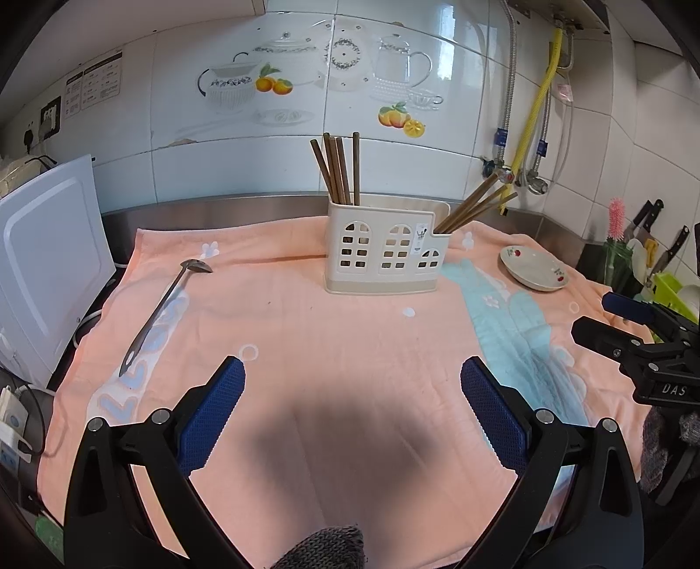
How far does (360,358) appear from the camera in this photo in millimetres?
315

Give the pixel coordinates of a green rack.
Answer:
[669, 288]

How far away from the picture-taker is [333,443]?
221mm

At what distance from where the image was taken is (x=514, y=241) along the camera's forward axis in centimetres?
59.4

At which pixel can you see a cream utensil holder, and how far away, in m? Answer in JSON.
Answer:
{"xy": [385, 249], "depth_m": 0.385}

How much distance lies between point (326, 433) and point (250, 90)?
509mm

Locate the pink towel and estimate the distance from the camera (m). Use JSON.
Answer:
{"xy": [306, 332], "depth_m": 0.341}

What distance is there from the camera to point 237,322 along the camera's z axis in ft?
1.104

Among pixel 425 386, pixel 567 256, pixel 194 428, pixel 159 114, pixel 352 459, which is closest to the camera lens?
pixel 194 428

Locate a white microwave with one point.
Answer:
(44, 262)

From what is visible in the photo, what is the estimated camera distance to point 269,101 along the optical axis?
0.370 metres

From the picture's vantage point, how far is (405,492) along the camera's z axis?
182mm

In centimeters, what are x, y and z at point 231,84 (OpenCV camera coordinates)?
(-20.7, -33.7, 33.2)

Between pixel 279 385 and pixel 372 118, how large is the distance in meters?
0.457

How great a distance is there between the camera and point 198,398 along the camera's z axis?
0.075 meters

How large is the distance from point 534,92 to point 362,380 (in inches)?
29.35

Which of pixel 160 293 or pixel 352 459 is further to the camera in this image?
pixel 160 293

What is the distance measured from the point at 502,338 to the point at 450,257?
0.252 m

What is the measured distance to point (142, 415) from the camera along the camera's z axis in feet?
0.641

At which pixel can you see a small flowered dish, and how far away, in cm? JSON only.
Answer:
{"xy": [533, 268], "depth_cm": 54.9}

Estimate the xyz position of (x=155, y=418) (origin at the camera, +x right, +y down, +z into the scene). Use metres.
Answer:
(-0.063, 0.043, 0.061)

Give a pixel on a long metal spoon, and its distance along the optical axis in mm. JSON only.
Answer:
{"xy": [163, 306], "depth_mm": 322}

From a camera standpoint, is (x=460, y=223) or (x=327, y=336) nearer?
(x=327, y=336)
